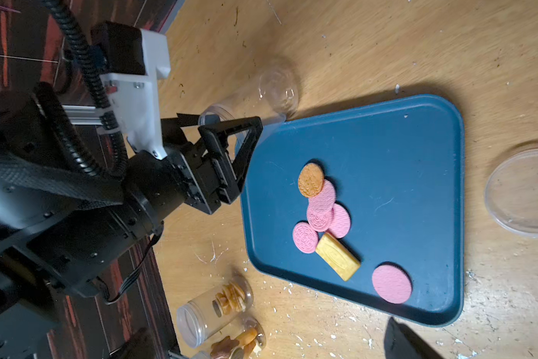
<question>To decrease the gap between the tan round and the upended jar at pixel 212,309 by moving only the tan round, do I sweep it right or left in the image?</question>
<answer>left</answer>
<question>If a sheet were pulled sideways across the picture so it covered the upended jar before the tan round, which side would it come from, left or right?</question>
<answer>left</answer>
<question>Suppose the gripper picks items starting from the bottom of the frame and working up. Which of the upended jar or the tan round does it pick second?</question>
<answer>the tan round</answer>
<question>If the left and right halves of the photo were swapped, would the part of the blue tray at pixel 389,153 end up in the left half?</question>
<answer>yes</answer>
<question>If you index the photo as a matrix with rows counted from the top, does the upended jar sit in an earlier row than the tan round?</question>
<answer>no</answer>
